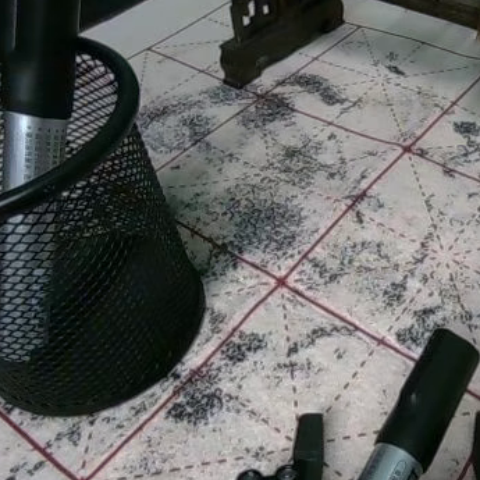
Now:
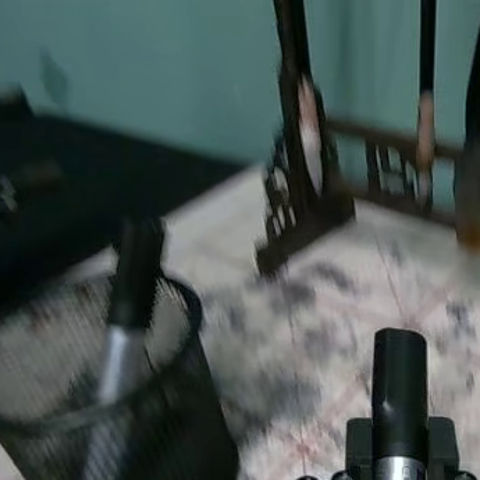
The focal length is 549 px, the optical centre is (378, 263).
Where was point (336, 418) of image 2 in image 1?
[320, 244]
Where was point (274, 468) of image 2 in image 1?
[247, 302]
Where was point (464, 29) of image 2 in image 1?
out of view
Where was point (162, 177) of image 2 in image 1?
hidden
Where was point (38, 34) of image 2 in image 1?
out of view
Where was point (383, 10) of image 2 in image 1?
out of view
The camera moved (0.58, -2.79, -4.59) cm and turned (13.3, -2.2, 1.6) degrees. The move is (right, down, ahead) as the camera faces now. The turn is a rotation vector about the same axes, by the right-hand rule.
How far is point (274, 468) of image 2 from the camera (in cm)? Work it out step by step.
Same point in image 1: (247, 302)
Lens distortion: small
Without the rotation = (247, 302) rotated by (-13.3, 2.2, -1.6) degrees = (267, 437)
Parallax in y = 437 - 468 = -31 px
Pixels from centre = 437 - 263 = 174 px
Depth = (focal length * move down - pixels from centre * move ahead) / parallax = (549 * (-2.79) - 174 * (-4.59)) / (-31) = (-1531.71 - (-798.66)) / (-31) = -733.05 / (-31) = 23.6 cm
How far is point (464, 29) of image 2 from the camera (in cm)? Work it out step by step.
Same point in image 1: out of view, so can't triangulate
Depth by eye ~ 37.2 cm
